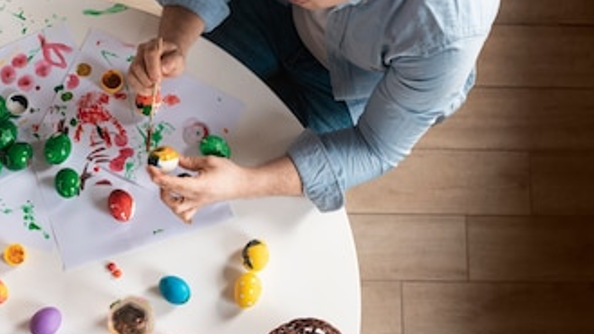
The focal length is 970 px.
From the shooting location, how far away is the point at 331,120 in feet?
5.20

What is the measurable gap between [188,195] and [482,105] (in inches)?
38.9

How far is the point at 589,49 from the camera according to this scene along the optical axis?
2130mm

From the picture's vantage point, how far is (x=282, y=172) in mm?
1297

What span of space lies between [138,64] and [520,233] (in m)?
1.05

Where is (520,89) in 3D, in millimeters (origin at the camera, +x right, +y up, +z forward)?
(480, 167, 2097)

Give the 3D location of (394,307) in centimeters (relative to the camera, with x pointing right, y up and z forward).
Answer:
(20, -29, 199)

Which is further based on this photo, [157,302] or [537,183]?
[537,183]

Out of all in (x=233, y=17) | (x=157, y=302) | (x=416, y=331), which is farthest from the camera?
(x=416, y=331)

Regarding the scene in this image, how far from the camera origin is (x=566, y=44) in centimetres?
212

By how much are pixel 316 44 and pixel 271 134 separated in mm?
232

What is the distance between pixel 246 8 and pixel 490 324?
0.87m

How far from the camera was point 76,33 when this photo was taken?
135 centimetres

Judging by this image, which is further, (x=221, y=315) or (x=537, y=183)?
(x=537, y=183)

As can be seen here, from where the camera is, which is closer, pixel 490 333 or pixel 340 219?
pixel 340 219

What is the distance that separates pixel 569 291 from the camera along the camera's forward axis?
6.69 ft

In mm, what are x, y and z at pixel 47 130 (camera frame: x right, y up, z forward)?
(-343, 50, 1317)

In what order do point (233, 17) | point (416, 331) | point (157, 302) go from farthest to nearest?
point (416, 331) > point (233, 17) > point (157, 302)

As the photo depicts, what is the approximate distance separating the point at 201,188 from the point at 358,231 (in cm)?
79

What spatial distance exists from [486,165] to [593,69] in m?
0.33

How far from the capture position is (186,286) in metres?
1.28

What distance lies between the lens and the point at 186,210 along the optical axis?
4.20 ft

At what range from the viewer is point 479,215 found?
2.04 m
